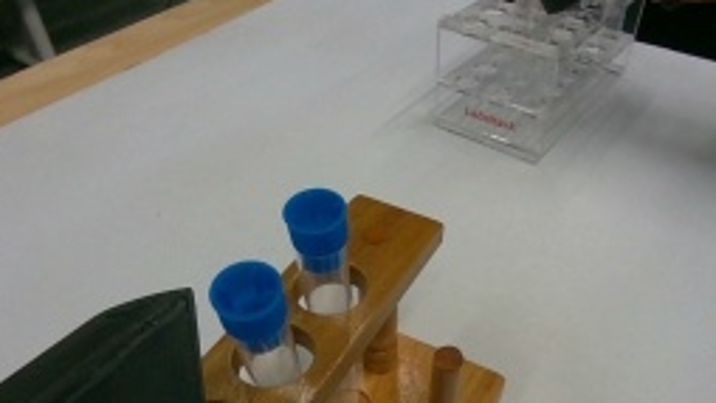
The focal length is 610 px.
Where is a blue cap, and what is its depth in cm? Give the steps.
Pixel: (249, 302)
Opposite edges: (237, 263), (265, 349)
Apparent span = √((265 − 237)² + (349 − 263)²) = 90 px
Real span ≈ 2.1 cm
Depth = focal length × real span ÷ apparent span = 610 × 2.1 ÷ 90 = 14.2 cm
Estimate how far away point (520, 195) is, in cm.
36.8
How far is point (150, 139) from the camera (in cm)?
39.0
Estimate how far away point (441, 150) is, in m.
0.397
